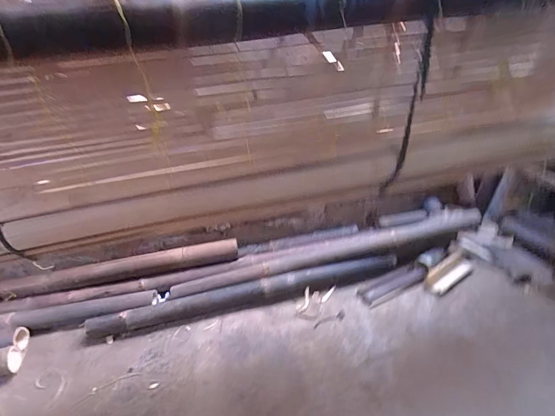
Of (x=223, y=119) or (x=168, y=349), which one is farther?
(x=168, y=349)

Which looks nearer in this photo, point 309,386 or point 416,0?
point 416,0

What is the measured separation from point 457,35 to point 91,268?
1368 millimetres

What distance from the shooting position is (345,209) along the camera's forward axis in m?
1.362

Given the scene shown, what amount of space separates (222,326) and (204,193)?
0.580 m

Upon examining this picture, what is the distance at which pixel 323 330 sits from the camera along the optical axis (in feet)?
3.598

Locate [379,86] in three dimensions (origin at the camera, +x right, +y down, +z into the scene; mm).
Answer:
(252, -300, 821)

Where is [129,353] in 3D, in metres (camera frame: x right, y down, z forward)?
(-0.482, 0.472, 1.079)

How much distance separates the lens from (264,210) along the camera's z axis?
833 mm

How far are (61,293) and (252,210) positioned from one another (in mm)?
888

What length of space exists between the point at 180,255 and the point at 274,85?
2.583ft

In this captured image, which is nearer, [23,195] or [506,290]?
[23,195]

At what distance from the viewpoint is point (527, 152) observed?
0.902m

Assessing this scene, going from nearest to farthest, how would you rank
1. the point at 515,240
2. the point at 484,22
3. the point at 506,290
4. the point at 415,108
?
the point at 484,22 → the point at 415,108 → the point at 506,290 → the point at 515,240

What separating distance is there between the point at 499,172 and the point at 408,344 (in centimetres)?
72.9

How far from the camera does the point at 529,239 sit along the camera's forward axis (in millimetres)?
1306

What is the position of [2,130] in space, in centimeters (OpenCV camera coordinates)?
(-54.5, -15.3, 65.9)

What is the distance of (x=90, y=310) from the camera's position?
45.87 inches

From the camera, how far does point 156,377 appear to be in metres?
1.005

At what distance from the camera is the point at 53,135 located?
2.296 feet

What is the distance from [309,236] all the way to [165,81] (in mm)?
878

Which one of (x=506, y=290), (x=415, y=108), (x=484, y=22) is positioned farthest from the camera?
(x=506, y=290)

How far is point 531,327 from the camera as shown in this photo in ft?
3.369
